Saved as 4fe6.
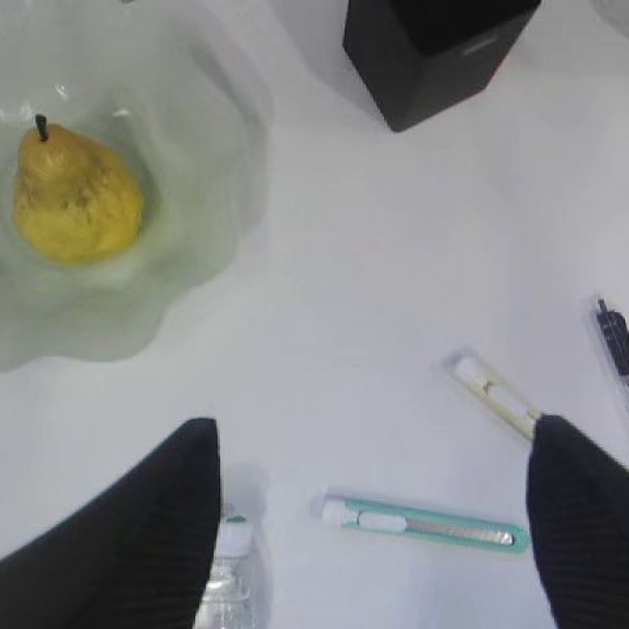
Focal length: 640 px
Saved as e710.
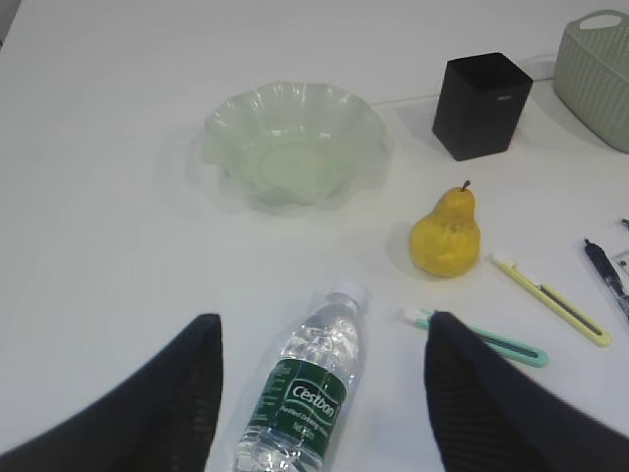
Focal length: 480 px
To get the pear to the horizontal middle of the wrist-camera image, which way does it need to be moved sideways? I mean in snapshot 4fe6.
Right
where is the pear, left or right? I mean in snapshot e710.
Right
